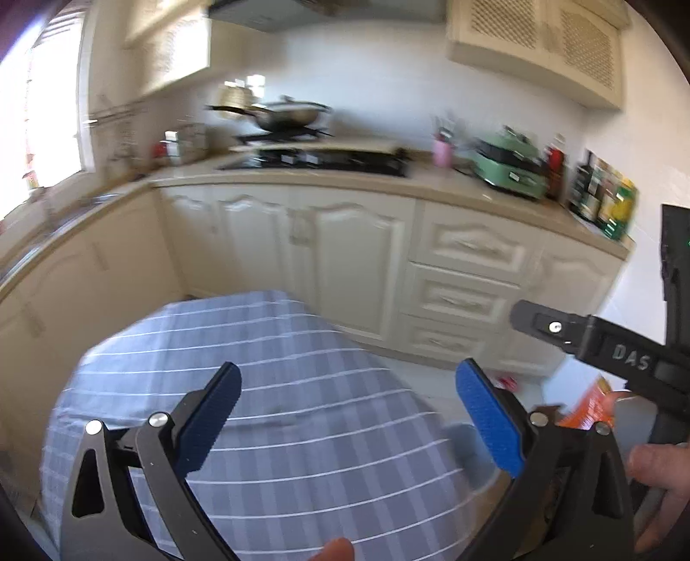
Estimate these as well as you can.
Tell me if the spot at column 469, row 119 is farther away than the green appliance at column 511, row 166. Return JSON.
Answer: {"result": true}
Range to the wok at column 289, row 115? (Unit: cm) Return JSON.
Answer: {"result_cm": 87.4}
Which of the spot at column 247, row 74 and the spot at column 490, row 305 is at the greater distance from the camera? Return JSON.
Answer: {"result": "spot at column 247, row 74"}
